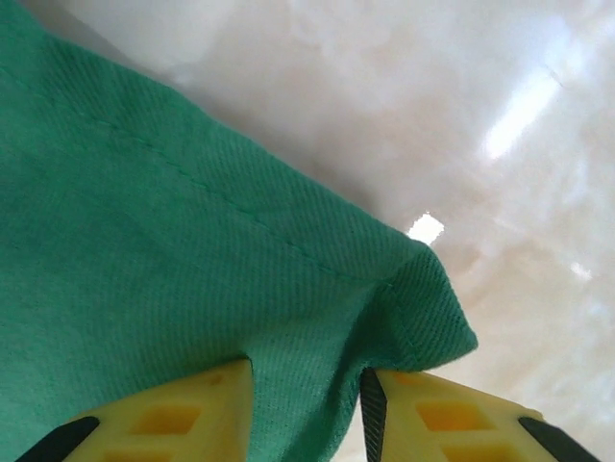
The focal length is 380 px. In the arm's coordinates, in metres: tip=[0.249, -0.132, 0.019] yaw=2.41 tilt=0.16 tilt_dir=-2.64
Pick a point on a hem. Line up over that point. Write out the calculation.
Hem: pixel (216, 157)
Where the gripper would land: (310, 378)
Offset right in the image ~ -0.021 m
Offset up in the image ~ 0.053 m
Image right, in the arm's axes = (cos(yaw), sin(yaw)) = (cos(2.41), sin(2.41)) = (-0.744, 0.668)
Image up, in the arm's axes = (-sin(yaw), cos(yaw)) = (-0.668, -0.744)
Move = offset right * image right + offset up * image up = -0.021 * (-0.744, 0.668) + 0.053 * (-0.668, -0.744) = (-0.020, -0.053) m
New position = tip + move = (0.249, -0.132) + (-0.020, -0.053) = (0.229, -0.185) m
Distance to move = sqrt((-0.020)**2 + (-0.053)**2) = 0.057 m
Lined up before moving (within 0.02 m)? 0.057 >= 0.02, so no
